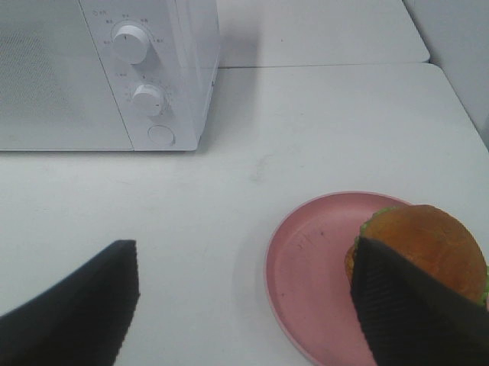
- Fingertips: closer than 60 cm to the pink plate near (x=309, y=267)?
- yes
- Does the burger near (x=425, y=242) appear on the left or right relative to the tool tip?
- right
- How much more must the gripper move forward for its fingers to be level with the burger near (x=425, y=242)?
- 166 mm
